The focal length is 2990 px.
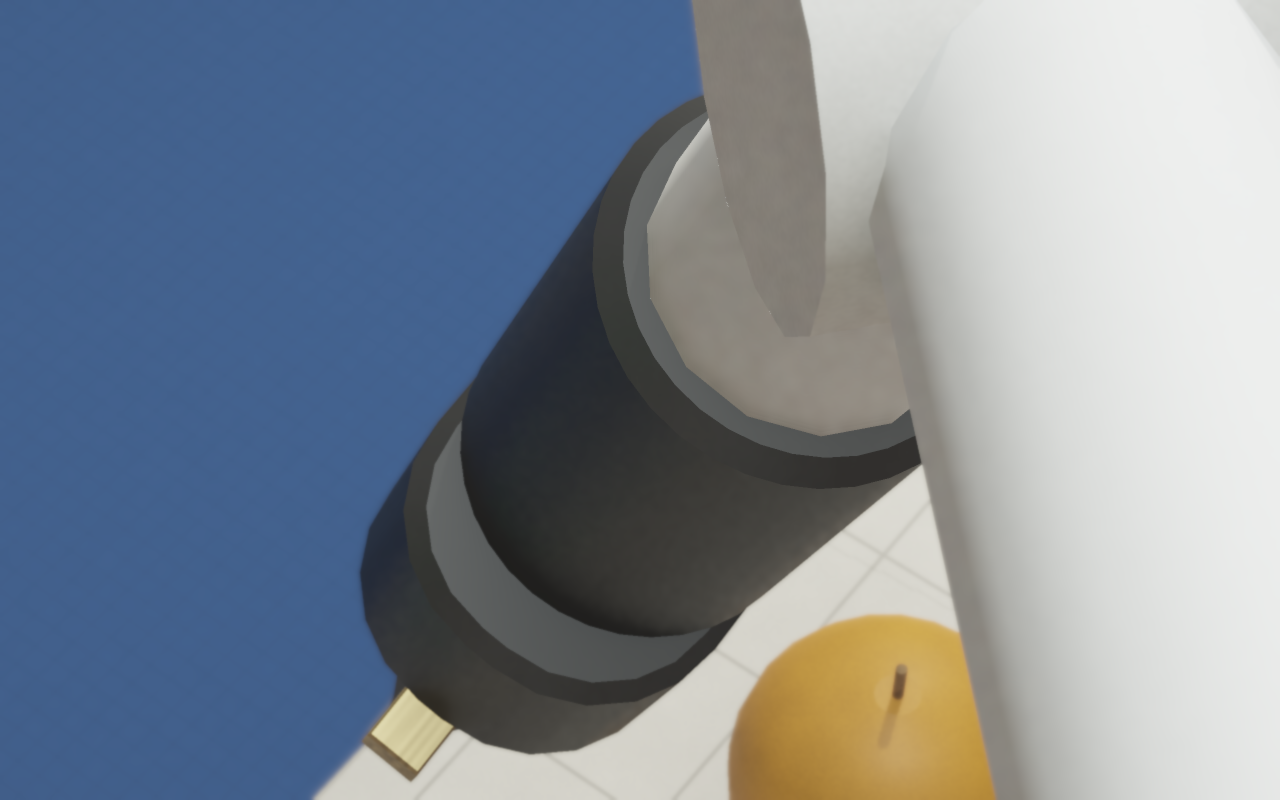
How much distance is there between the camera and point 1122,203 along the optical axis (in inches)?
9.63

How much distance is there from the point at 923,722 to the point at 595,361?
282mm

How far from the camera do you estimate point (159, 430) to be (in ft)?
6.056

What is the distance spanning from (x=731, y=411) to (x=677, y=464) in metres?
0.012

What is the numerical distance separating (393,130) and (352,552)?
1.125ft

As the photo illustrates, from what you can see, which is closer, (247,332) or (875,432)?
(875,432)

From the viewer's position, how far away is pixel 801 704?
0.635 m

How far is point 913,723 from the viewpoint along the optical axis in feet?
2.057

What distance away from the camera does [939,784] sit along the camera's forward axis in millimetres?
623

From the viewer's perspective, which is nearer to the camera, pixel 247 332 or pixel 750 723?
pixel 750 723

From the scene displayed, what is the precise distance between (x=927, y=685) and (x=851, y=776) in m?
0.026

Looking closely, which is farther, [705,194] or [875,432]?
[875,432]

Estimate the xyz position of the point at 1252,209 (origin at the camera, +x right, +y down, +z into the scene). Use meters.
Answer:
(0.050, -0.016, 0.245)

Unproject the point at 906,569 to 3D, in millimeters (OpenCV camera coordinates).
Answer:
(65, 41, 728)

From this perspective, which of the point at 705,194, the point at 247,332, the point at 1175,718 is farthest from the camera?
the point at 247,332

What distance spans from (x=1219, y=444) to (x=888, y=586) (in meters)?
0.505

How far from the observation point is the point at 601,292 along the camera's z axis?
358 millimetres

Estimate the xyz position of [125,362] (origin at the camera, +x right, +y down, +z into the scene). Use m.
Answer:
(-0.323, -0.024, 1.878)

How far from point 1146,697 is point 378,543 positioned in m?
0.247

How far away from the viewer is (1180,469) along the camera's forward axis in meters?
0.221

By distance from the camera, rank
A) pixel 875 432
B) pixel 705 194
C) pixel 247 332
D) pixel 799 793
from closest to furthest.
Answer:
pixel 705 194 < pixel 875 432 < pixel 799 793 < pixel 247 332

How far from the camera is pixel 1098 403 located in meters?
0.230

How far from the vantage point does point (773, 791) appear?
0.633 m
